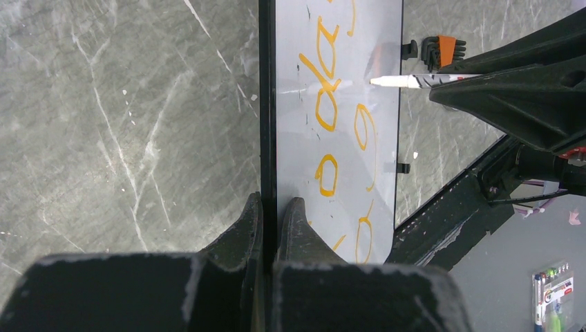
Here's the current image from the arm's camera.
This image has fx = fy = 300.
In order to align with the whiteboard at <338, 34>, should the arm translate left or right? right
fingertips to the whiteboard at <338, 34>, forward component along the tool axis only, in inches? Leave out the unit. 3.9
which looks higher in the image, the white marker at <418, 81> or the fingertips the white marker at <418, 81>
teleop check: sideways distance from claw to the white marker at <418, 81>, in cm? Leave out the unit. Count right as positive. 9.3
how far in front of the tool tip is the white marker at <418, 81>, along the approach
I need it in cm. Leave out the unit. 9.8
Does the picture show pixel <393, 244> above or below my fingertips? below
